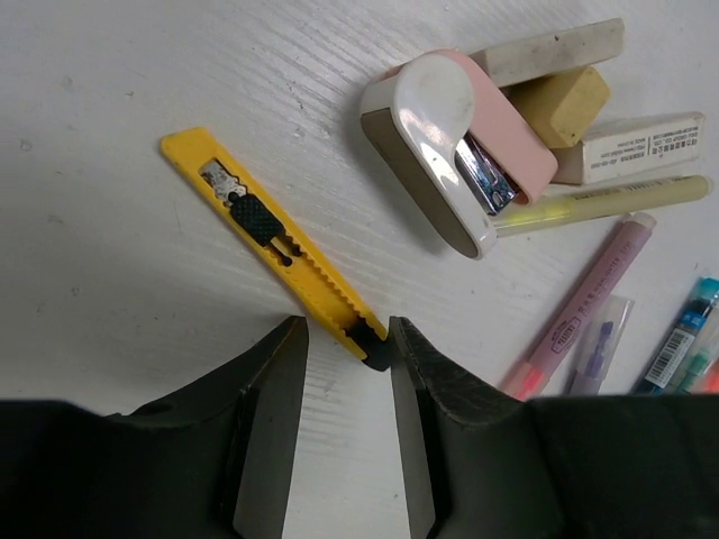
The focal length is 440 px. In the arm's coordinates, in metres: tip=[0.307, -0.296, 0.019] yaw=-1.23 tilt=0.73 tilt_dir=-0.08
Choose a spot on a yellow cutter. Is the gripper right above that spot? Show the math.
Yellow cutter: at (270, 230)
Spot straight below the gripper: (341, 319)
Offset right in the image: about -0.023 m
Offset up in the image: about 0.033 m
Image right, in the arm's axes = (cos(yaw), sin(yaw)) = (cos(-1.23), sin(-1.23)) = (0.334, -0.942)
Image up, in the arm's axes = (-sin(yaw), cos(yaw)) = (0.942, 0.334)
Move = offset right * image right + offset up * image up = -0.023 * (0.334, -0.942) + 0.033 * (0.942, 0.334) = (0.023, 0.033) m
New position = tip + move = (0.307, -0.296) + (0.023, 0.033) = (0.330, -0.263) m
Length of the move = sqrt(0.023^2 + 0.033^2) = 0.040 m
Lined up (within 0.02 m)? 0.040 >= 0.02, so no
